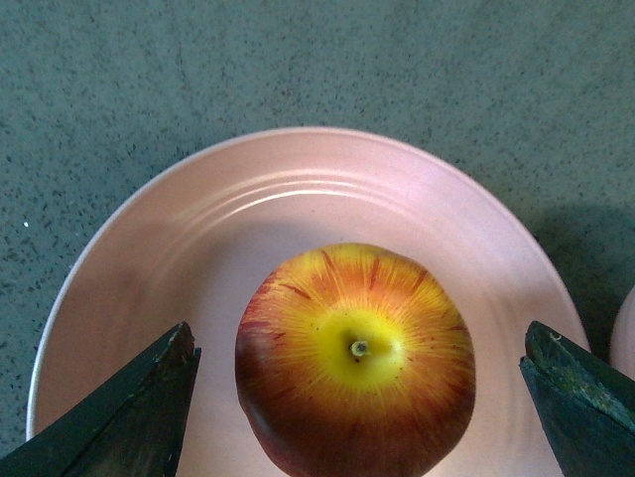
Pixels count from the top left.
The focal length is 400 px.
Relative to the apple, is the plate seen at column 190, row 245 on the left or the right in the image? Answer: left
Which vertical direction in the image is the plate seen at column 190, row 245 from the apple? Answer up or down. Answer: up
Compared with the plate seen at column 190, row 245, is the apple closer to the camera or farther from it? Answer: closer
